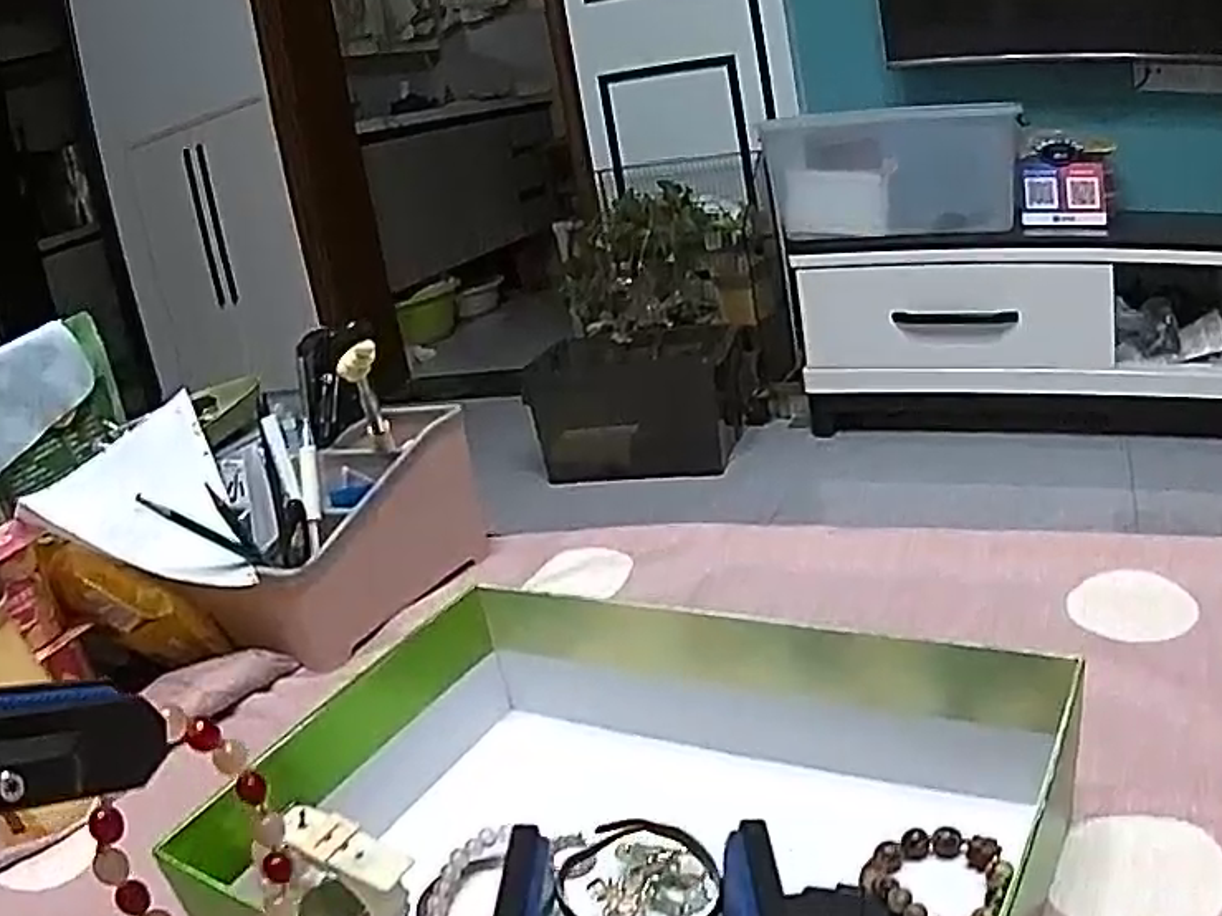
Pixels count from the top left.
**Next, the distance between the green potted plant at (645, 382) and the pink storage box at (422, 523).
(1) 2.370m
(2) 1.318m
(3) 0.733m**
2

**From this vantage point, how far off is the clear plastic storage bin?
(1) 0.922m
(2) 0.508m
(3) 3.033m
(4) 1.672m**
4

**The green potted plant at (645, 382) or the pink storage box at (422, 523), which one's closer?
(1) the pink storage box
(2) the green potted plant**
1

